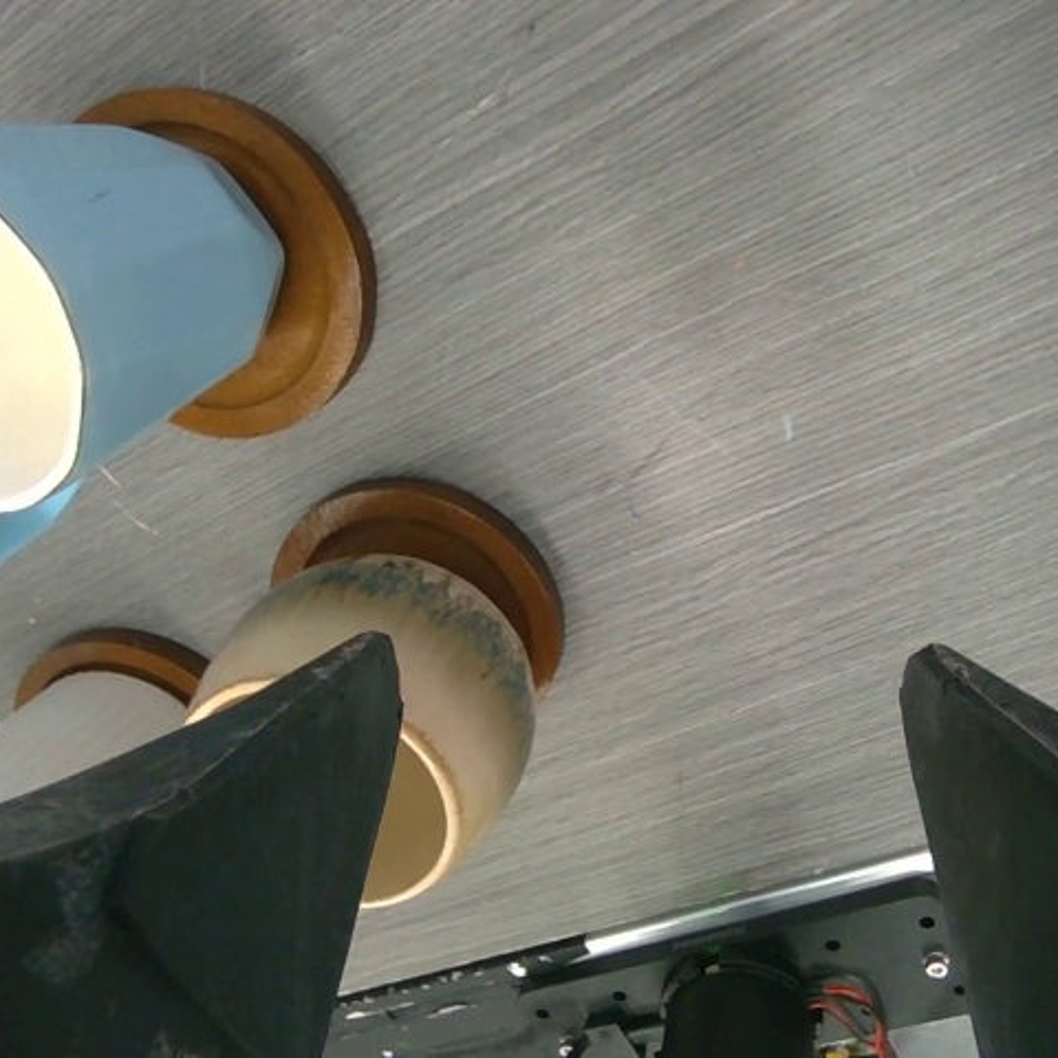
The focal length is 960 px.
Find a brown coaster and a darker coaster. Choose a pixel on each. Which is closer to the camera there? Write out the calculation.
Brown coaster: at (395, 516), depth ≈ 33.0 cm
Darker coaster: at (124, 651), depth ≈ 37.3 cm
Compare the depths: 33.0 < 37.3
Closer: brown coaster
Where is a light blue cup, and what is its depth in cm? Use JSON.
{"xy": [14, 276], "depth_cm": 19.4}
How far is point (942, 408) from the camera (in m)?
0.300
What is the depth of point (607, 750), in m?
0.375
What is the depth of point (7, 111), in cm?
29.8
